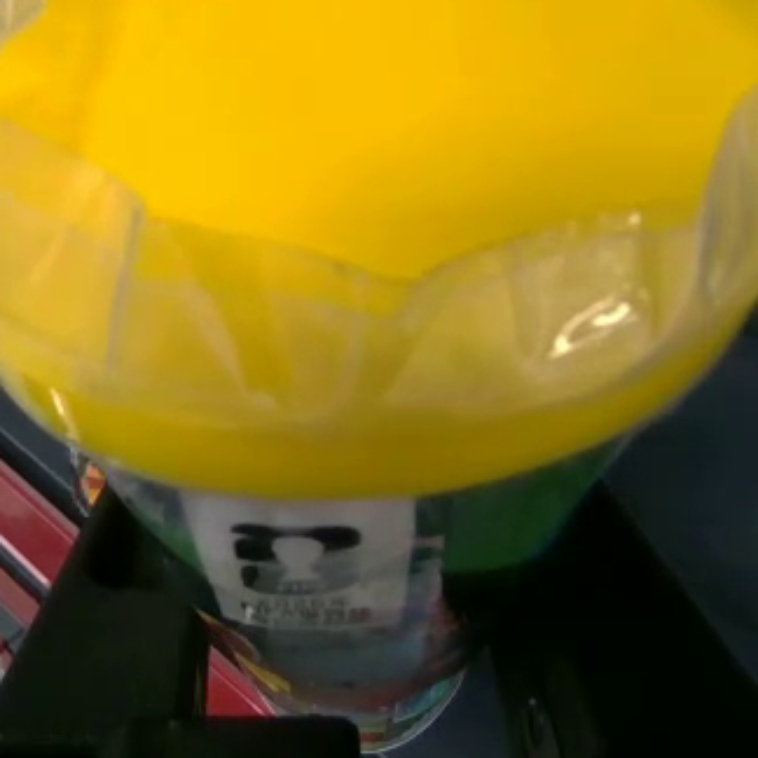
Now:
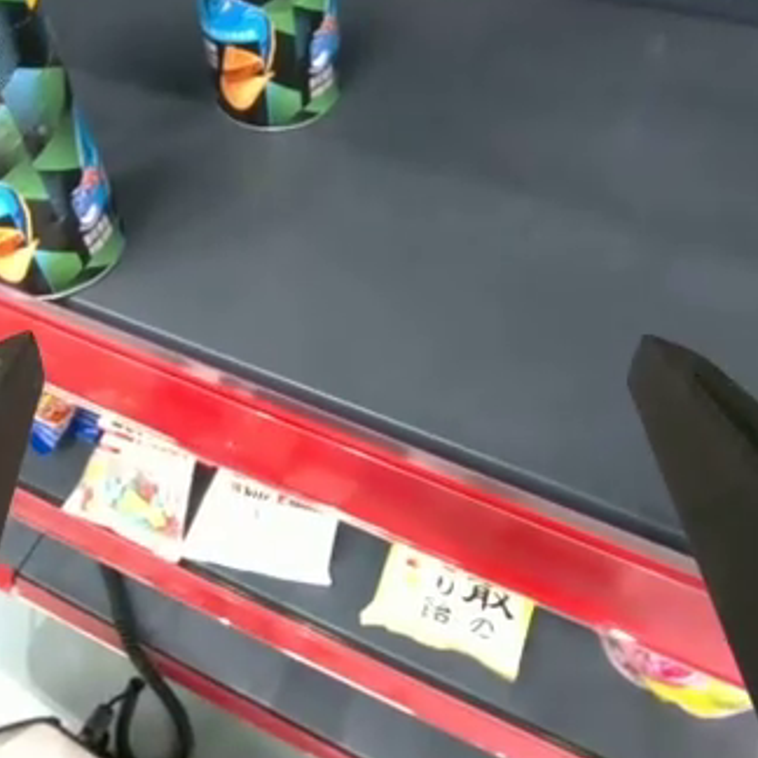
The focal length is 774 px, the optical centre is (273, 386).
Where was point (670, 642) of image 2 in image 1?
out of view
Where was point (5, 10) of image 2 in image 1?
moved
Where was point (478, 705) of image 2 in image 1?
out of view
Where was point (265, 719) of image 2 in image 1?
out of view
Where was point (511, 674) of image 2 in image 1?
out of view
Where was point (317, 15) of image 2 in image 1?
hidden
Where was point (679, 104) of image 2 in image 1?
out of view
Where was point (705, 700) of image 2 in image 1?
out of view
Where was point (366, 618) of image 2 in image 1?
out of view
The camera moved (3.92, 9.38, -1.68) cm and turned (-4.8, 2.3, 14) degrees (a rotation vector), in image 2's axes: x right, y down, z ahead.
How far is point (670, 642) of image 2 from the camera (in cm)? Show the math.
In image 1: out of view, so can't triangulate
Depth by eye ≈ 26.8 cm
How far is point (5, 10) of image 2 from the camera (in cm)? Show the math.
In image 1: it moved, so can't triangulate
Depth by eye ≈ 23.0 cm
